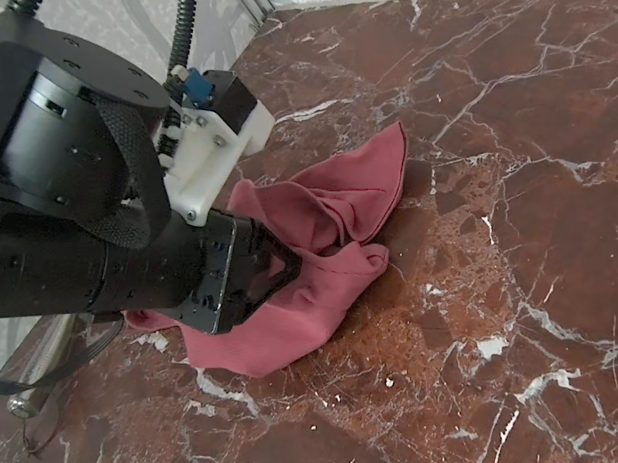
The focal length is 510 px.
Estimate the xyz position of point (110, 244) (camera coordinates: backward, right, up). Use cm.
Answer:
(-28.8, -9.6, -0.6)

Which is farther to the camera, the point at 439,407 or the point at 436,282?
the point at 436,282

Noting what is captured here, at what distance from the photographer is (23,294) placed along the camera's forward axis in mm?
265

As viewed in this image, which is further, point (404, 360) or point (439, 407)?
point (404, 360)

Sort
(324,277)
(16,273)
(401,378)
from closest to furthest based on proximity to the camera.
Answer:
1. (16,273)
2. (401,378)
3. (324,277)

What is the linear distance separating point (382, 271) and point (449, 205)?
7.8cm

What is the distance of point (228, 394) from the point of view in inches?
17.76

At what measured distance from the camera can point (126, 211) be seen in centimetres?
28.0

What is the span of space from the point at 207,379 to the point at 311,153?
237 mm

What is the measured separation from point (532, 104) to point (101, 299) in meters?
0.35

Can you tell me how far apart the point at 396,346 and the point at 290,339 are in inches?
3.27

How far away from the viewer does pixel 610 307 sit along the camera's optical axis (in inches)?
11.57

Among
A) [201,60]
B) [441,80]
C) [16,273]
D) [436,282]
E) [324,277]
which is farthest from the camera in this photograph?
[201,60]

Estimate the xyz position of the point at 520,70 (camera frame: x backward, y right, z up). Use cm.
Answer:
(-44.9, 20.1, 14.4)

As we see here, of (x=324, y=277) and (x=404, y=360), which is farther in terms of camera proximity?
(x=324, y=277)

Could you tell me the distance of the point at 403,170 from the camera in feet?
1.47

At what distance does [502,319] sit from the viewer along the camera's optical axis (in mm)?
336

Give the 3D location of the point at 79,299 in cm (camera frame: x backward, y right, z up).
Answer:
(-28.6, -10.9, -3.1)

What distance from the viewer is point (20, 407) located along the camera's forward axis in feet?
1.81

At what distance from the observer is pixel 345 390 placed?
15.14 inches

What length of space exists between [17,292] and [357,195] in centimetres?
26.1

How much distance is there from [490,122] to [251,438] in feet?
1.04

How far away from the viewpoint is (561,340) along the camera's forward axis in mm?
304
